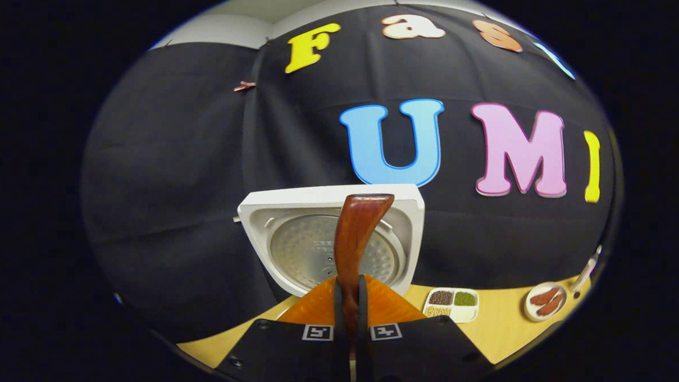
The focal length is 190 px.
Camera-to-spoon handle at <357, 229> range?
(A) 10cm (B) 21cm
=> A
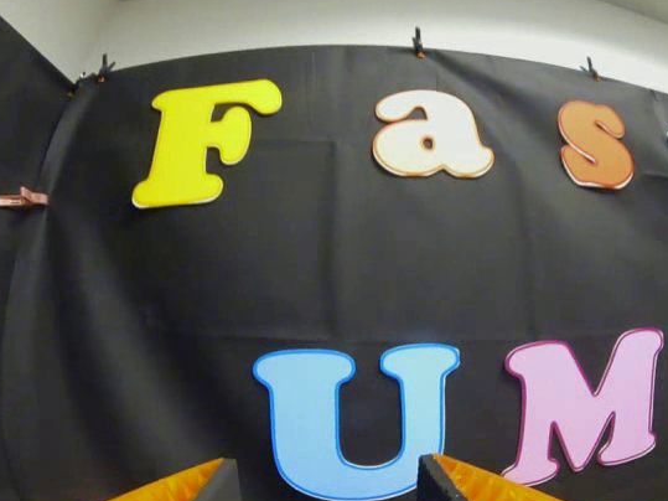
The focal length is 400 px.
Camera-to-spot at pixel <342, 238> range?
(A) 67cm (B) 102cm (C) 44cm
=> A
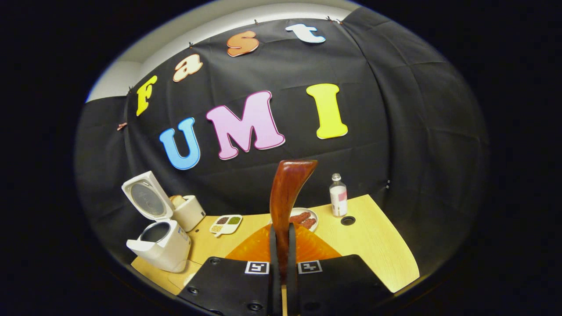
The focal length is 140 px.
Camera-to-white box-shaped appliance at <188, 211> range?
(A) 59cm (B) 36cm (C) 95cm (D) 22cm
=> A
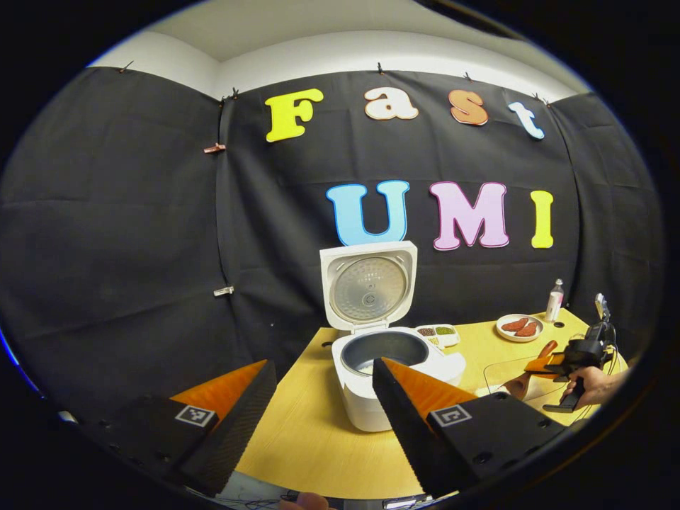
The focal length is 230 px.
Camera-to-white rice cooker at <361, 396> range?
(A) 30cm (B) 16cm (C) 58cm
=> A
